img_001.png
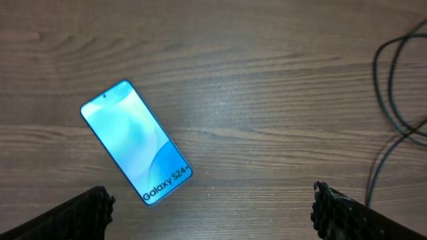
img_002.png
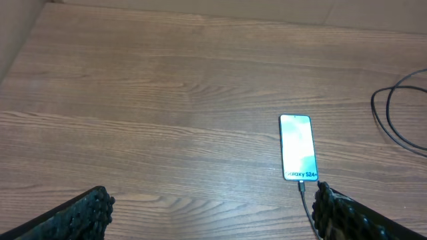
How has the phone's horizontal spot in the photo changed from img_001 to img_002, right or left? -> Right
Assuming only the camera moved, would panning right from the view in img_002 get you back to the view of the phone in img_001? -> Yes
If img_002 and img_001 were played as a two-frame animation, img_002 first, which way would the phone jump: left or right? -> Left
